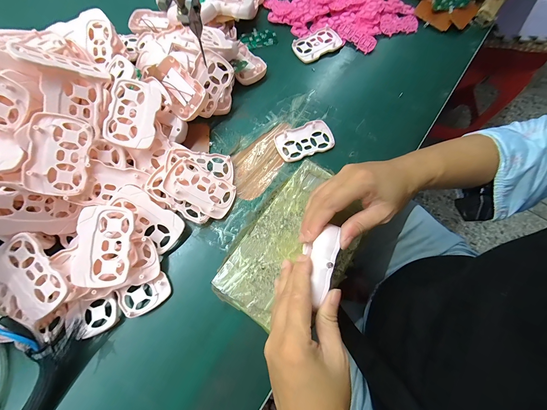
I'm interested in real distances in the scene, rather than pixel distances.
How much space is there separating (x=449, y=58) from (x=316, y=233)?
46.3cm

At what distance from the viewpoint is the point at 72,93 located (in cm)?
27.5

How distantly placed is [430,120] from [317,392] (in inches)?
16.53

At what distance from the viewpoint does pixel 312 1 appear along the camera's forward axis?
0.459 metres

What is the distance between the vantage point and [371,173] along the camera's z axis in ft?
0.722

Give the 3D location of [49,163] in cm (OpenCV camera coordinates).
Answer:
(-24.6, -4.6, 25.5)

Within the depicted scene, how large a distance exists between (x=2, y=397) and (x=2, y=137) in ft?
0.923

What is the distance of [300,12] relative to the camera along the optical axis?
0.448 metres

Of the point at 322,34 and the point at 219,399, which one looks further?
the point at 322,34

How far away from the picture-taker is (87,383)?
248 mm

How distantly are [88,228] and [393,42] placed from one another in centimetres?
58.0

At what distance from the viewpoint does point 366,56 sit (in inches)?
16.95

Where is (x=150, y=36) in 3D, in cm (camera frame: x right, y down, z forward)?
(-22.0, -30.1, 41.6)

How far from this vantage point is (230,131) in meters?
0.369

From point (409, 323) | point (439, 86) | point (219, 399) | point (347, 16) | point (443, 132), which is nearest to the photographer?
point (219, 399)

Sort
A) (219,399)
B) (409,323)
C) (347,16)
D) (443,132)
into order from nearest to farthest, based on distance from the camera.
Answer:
(219,399), (409,323), (347,16), (443,132)

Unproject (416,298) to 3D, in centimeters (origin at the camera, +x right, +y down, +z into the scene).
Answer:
(19.2, 12.6, 31.2)

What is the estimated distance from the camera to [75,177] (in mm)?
267

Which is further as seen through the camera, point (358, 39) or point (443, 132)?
point (443, 132)

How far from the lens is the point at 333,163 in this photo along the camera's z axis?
0.349m

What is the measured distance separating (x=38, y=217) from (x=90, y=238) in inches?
2.71

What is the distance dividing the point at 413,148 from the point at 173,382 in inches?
17.80

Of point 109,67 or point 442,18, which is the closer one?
point 109,67
